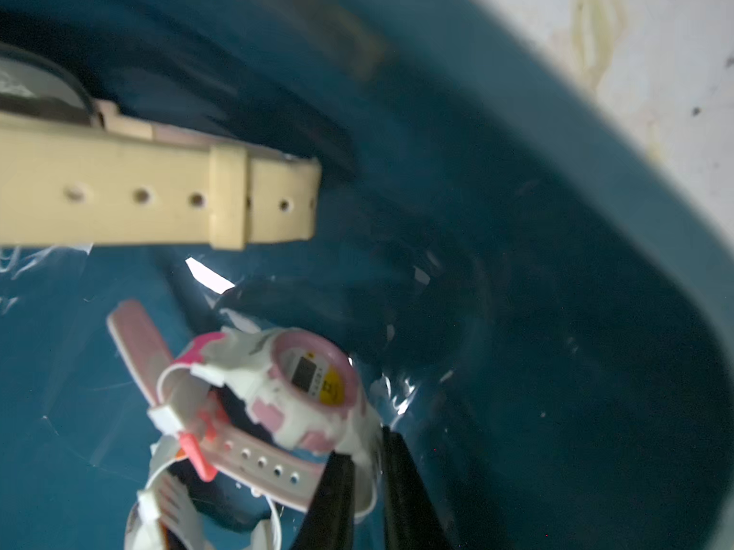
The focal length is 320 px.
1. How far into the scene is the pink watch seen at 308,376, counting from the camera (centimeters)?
The pink watch seen at 308,376 sits about 8.3 cm away.
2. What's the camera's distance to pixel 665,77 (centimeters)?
8.7 cm from the camera.
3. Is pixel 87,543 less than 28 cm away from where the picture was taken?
yes
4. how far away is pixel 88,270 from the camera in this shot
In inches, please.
About 3.4 in from the camera.
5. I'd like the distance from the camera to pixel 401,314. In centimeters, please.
Approximately 10.3 cm.
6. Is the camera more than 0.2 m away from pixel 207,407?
no
